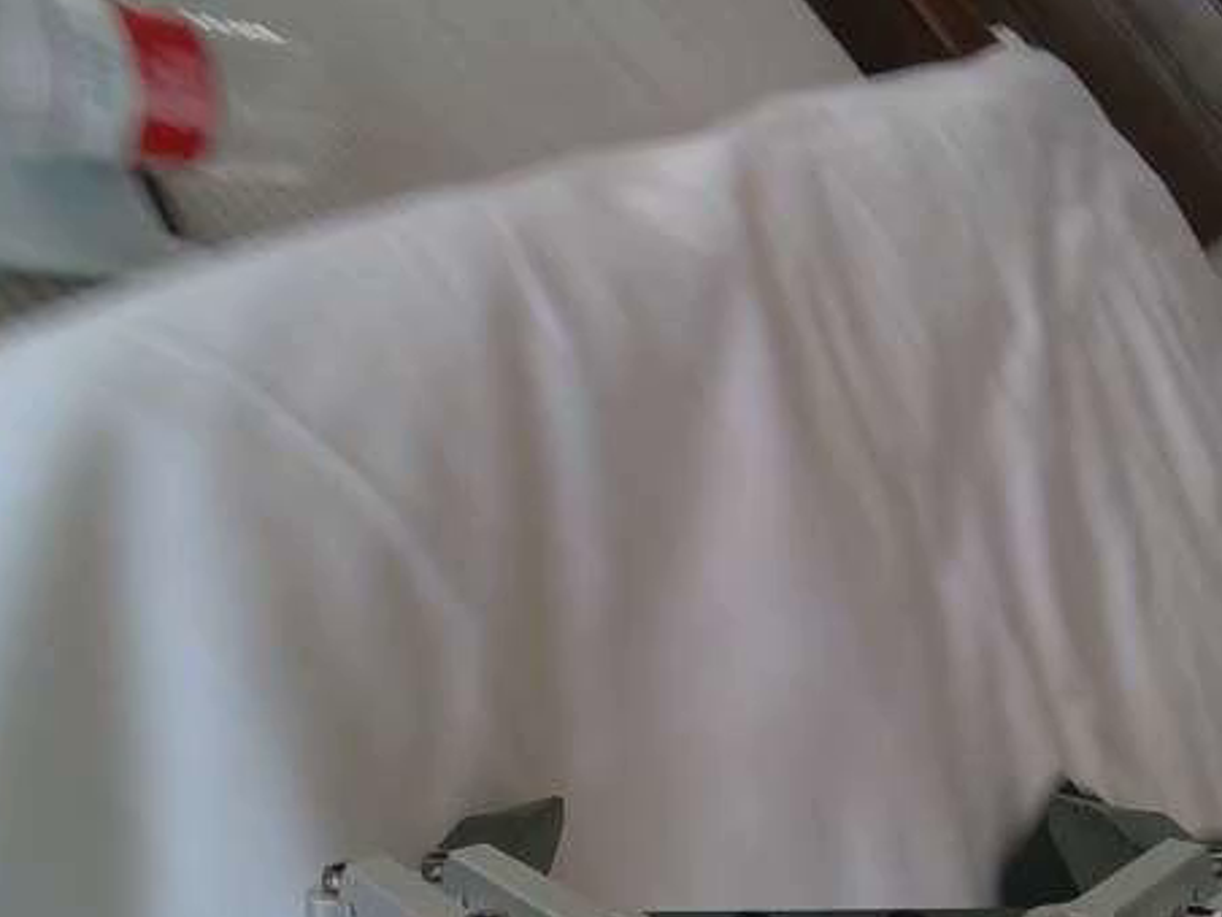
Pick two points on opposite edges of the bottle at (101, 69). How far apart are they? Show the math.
Real span ≈ 5.9 cm
Edge pixels: (85, 157), (114, 3)
Span in pixels = √((114 - 85)² + (157 - 3)²) = 157 px
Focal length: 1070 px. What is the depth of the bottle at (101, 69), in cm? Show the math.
Distance = focal length · real span / span in pixels = 1070 · 5.9 / 157 = 40.2 cm
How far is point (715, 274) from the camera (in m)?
0.37
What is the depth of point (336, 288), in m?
0.25
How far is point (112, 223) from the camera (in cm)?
42.7
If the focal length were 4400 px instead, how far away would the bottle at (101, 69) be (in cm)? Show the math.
Distance = focal length · real span / span in pixels = 4400 · 5.9 / 157 = 165.4 cm
